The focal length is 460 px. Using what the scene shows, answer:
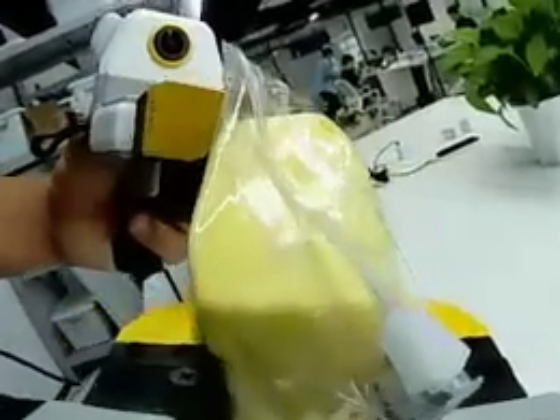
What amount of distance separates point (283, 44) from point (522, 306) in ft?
18.533

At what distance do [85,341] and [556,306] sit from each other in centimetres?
255.7

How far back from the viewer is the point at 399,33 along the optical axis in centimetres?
554.2

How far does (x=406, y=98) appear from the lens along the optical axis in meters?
5.571

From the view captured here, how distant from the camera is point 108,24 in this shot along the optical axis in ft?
0.812

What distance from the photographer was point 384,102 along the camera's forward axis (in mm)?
5515

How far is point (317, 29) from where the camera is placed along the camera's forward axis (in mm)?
5645

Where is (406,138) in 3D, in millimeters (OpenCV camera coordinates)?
(415, -226, 1441)

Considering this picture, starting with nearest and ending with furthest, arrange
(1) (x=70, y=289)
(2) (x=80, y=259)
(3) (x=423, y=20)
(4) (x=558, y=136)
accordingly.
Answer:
(2) (x=80, y=259), (4) (x=558, y=136), (1) (x=70, y=289), (3) (x=423, y=20)

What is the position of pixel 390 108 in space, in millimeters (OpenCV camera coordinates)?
(1401, -1252, 5495)

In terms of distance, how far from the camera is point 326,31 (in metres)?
5.662

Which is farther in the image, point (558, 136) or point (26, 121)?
point (26, 121)

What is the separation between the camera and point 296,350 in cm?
8.4

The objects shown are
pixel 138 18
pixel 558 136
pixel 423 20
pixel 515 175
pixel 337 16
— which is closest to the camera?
pixel 138 18

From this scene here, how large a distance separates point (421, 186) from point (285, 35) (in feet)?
16.952

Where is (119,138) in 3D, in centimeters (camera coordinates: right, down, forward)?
(-6.7, -2.7, 18.0)

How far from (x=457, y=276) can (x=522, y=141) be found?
20.06 inches

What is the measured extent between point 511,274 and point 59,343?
256.1 cm

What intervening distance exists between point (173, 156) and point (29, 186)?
18.4 centimetres

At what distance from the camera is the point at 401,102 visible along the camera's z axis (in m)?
5.555

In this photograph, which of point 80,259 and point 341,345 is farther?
point 80,259

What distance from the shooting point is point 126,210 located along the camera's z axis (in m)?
0.251

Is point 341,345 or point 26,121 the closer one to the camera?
point 341,345
